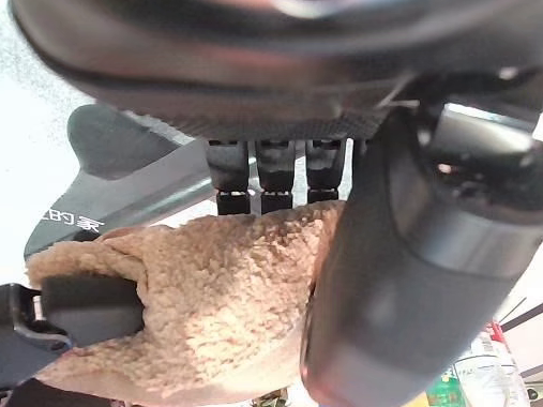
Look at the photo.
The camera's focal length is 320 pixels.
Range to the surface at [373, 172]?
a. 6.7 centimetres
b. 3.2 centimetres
a
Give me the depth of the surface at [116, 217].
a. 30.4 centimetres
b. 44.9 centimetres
b
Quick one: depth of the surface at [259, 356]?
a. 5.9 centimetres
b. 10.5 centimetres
b
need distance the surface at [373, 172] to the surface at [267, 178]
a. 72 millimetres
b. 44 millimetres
a
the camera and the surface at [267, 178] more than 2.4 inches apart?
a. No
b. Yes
b
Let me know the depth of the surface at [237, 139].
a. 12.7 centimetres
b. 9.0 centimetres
b
